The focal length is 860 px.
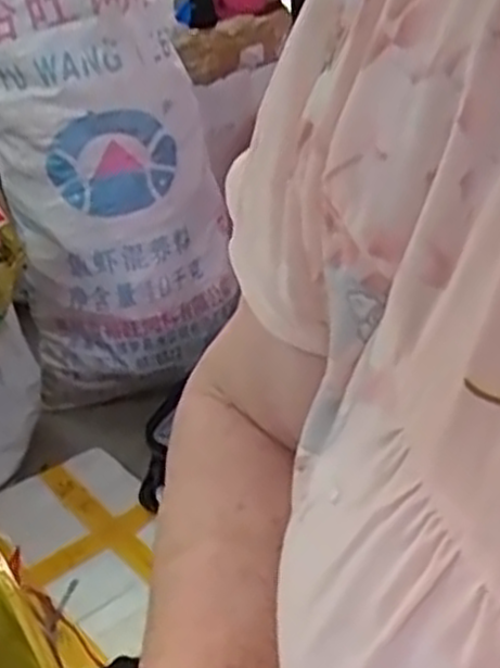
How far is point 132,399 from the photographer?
1604 millimetres

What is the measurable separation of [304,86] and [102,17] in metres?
1.111

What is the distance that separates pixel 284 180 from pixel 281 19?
161.7 cm

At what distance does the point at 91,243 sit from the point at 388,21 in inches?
48.59

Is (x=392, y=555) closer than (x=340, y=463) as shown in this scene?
Yes

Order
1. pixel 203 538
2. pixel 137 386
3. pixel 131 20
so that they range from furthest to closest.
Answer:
pixel 137 386 → pixel 131 20 → pixel 203 538

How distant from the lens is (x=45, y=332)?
5.260ft

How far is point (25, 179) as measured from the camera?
1423 mm

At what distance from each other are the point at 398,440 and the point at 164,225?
1.275 m

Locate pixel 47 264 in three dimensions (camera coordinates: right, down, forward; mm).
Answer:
(-343, -117, 1458)

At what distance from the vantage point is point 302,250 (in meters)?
0.268

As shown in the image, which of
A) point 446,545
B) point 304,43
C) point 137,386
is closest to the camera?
point 446,545

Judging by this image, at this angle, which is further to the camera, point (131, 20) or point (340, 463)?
point (131, 20)

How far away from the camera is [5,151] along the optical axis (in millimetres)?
1434

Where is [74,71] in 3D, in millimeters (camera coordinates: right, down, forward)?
(-264, -390, 1324)

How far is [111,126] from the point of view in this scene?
54.11 inches

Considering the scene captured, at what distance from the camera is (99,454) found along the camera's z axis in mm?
1506

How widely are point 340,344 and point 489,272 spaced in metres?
0.059

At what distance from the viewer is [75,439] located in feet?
5.115

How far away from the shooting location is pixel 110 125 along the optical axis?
54.13 inches

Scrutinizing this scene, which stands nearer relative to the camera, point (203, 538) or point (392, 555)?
point (392, 555)

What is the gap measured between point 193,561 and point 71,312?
4.000 feet

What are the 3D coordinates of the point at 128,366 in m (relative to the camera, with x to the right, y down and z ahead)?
(-0.223, 0.060, 1.576)
